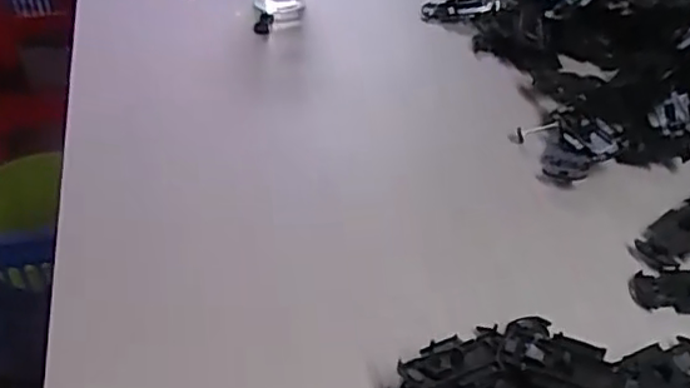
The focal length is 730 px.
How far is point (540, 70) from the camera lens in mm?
529

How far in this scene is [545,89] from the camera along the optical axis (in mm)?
524

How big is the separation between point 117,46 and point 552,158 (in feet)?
1.358

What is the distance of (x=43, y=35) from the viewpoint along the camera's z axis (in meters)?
1.656

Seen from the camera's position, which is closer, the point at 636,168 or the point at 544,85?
the point at 636,168

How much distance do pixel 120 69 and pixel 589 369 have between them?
0.485 meters

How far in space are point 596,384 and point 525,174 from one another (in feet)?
0.580

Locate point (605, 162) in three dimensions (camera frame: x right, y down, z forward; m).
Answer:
(0.165, -0.020, 0.456)

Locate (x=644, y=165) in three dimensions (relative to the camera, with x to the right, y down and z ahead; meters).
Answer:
(0.193, -0.018, 0.464)

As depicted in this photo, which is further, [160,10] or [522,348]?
[160,10]

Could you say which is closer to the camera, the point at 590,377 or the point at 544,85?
the point at 590,377

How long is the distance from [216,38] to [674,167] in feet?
1.206

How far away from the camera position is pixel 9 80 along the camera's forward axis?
5.752 ft

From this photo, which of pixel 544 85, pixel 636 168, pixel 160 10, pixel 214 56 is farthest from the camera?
pixel 160 10

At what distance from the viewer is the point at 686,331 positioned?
361 millimetres

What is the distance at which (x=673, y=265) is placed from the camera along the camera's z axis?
393 mm

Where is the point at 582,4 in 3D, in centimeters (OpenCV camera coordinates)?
(18.7, -14.8, 57.0)

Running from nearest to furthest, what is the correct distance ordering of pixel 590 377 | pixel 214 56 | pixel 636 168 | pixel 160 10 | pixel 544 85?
1. pixel 590 377
2. pixel 636 168
3. pixel 544 85
4. pixel 214 56
5. pixel 160 10

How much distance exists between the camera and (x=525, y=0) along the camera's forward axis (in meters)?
0.630

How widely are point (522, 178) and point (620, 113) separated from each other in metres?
0.094

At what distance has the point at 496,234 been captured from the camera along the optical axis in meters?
0.495

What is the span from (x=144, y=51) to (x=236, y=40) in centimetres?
10.6

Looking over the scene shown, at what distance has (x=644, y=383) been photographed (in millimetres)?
321
